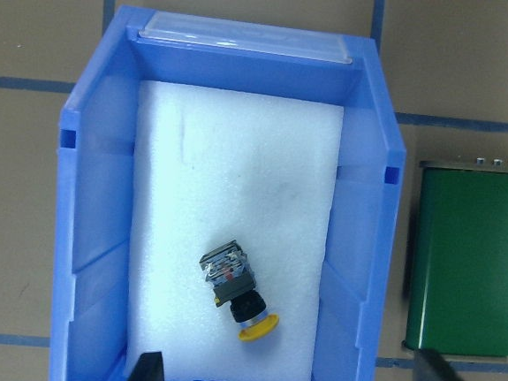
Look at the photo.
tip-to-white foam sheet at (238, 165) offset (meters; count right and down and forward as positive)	-0.027, -0.077, 0.197
